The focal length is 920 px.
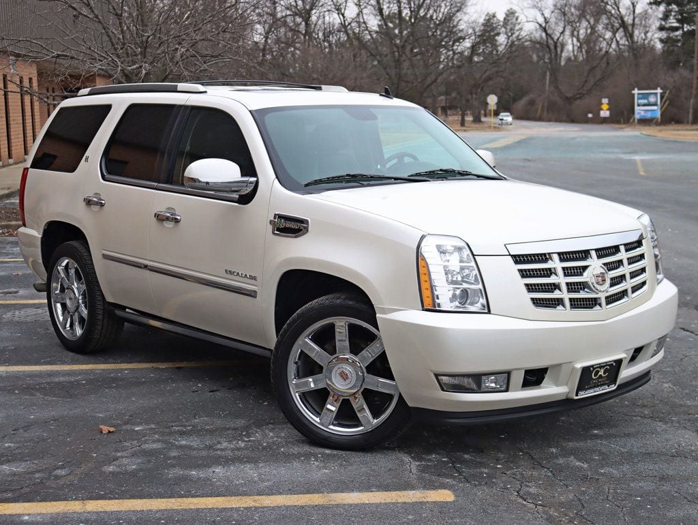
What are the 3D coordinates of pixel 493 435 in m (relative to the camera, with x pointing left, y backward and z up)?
(-0.77, -4.89, -0.92)

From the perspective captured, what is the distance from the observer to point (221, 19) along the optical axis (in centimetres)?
1711

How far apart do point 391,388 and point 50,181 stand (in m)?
3.49

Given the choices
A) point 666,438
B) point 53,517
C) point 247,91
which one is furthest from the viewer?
point 247,91

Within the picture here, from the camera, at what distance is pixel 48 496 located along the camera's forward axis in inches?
160

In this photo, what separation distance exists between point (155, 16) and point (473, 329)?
1472 centimetres

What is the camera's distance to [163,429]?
4.98 m

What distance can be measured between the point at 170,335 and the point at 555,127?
2917 inches

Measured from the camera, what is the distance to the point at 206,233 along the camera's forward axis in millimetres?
5270

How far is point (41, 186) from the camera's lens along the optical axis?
6.79 meters

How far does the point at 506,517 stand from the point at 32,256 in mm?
4514

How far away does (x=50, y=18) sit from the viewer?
24266 mm

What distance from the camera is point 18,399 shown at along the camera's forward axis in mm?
5543

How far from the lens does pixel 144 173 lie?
585cm

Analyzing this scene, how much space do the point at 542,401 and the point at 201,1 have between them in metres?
15.4

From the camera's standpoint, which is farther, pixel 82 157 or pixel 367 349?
pixel 82 157

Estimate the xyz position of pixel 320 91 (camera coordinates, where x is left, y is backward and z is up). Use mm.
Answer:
(187, -6062, 1135)

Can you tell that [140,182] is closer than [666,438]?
No

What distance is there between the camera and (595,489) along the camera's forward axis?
414 cm

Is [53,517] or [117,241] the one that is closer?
[53,517]

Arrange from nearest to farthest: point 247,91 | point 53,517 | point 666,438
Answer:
1. point 53,517
2. point 666,438
3. point 247,91

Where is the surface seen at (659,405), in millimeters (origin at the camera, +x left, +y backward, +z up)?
(-1830, -5398, -842)

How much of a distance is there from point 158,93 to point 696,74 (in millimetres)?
70447
